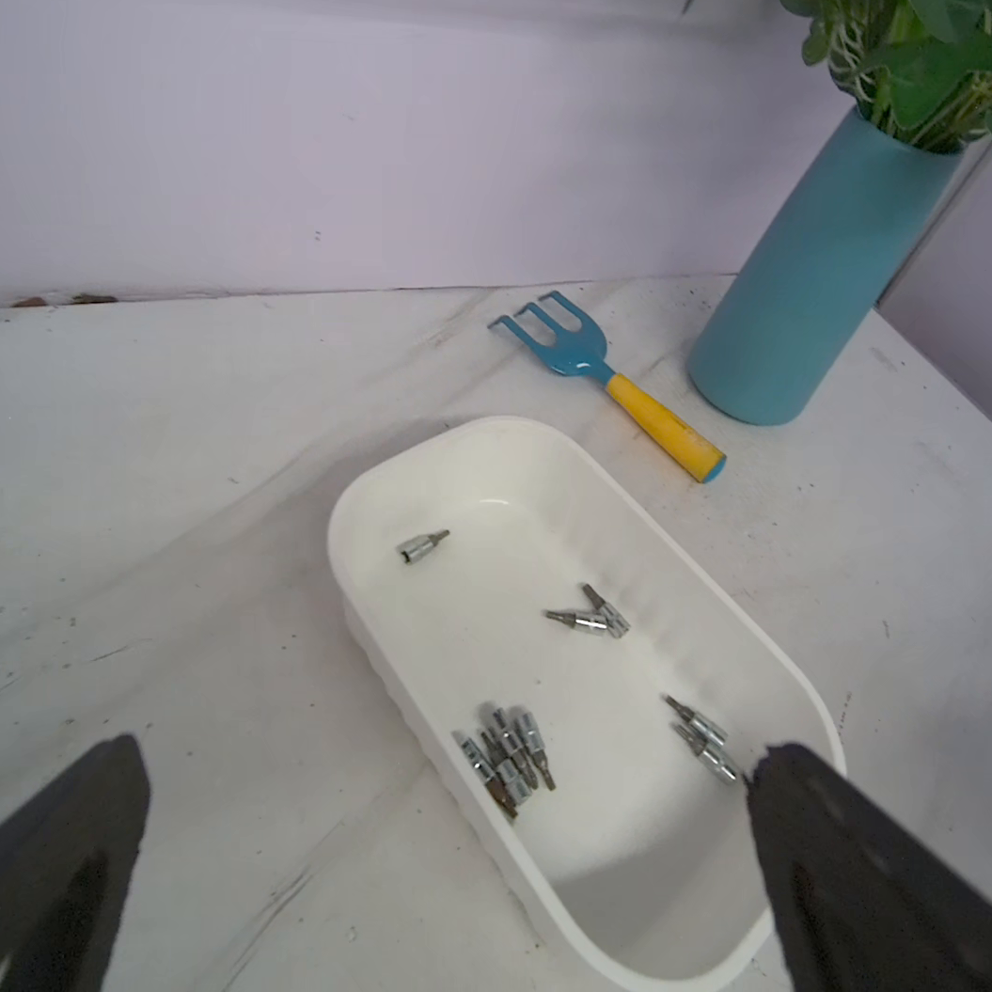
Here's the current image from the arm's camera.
- Left or right: which way must the jaws travel to line up with the yellow handle?
- right
- Move the jaws to point at the plain white plastic storage box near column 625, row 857: how far each way (cm)? A rough figure will do.
- 8 centimetres to the right and 22 centimetres down
- How deep is the yellow handle relative to the fingertips, in the gripper's pointing direction (cm)? A rough figure will do.
- 33 centimetres
